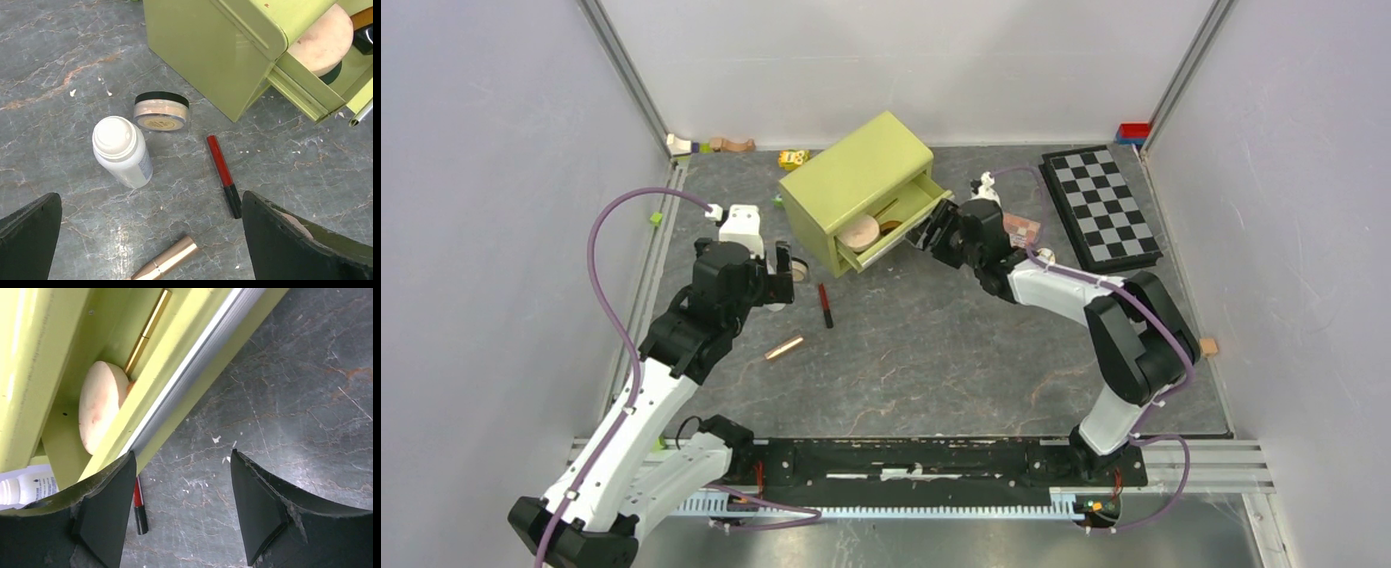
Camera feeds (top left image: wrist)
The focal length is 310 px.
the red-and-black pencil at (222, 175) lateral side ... right
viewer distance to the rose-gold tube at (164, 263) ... 33.6 cm
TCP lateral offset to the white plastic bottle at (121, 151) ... left: 2.2 cm
